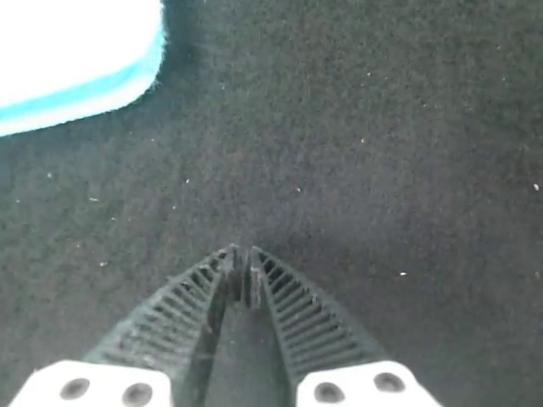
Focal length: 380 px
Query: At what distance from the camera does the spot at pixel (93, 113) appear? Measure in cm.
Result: 15 cm
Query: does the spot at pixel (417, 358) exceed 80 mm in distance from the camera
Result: yep
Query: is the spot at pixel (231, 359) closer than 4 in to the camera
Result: nope
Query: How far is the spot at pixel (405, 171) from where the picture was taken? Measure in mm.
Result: 145 mm
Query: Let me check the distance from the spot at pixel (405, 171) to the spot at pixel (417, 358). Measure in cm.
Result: 7 cm
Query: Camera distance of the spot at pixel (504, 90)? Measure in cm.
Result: 15 cm
